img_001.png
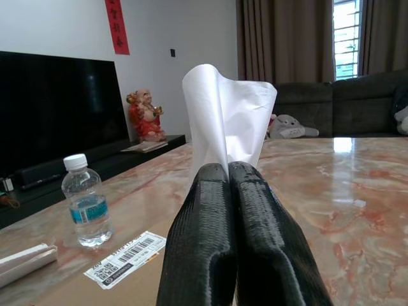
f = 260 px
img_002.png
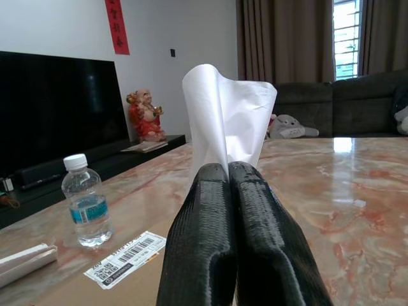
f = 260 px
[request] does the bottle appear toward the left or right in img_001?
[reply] left
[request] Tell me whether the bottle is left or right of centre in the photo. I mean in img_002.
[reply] left
